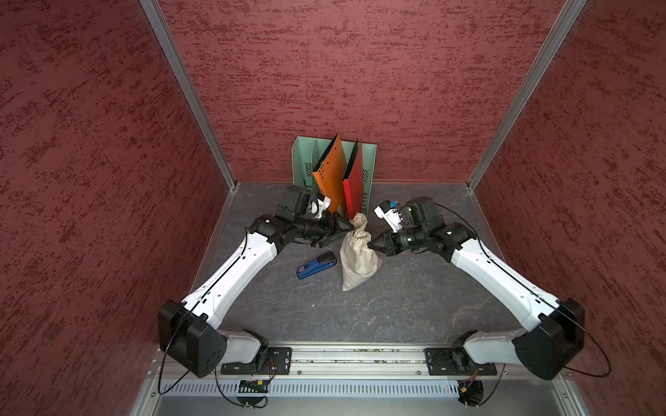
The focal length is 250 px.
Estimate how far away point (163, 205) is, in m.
0.79
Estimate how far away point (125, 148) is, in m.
0.65
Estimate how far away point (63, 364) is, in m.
0.51
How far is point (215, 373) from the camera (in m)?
0.73
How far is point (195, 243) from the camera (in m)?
0.97
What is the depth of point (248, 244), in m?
0.50
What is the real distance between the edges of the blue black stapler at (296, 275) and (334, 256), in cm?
15.4
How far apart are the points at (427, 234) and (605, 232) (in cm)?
47.6
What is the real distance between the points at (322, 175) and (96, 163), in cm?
57.3
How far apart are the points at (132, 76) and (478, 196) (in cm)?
139.6
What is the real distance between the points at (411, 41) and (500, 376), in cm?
104.0
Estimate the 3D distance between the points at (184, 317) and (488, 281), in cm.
57.2
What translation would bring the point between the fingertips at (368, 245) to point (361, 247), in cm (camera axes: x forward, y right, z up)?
-1.0, -2.0, -0.1
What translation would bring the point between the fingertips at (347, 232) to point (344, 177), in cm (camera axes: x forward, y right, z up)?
9.1, -0.8, 17.1
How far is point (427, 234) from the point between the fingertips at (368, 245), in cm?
20.3
